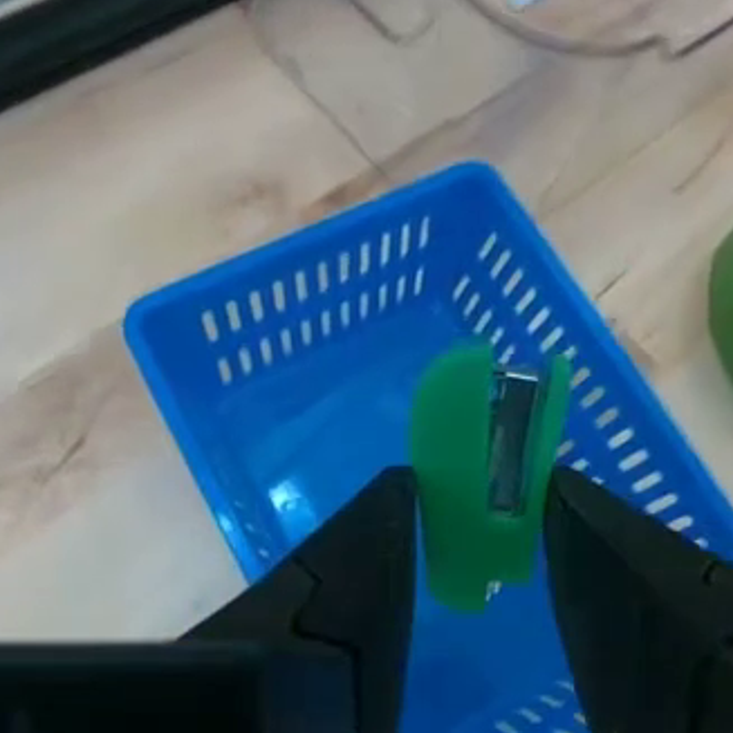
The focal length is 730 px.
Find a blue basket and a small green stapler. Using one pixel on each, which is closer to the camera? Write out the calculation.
Blue basket: pixel (366, 386), depth: about 23.7 cm
Small green stapler: pixel (478, 476), depth: about 9.9 cm
Depths: 9.9 < 23.7
Closer to the camera: small green stapler
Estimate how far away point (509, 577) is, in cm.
10.2
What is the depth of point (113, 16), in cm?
26.3
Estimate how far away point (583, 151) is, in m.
0.292
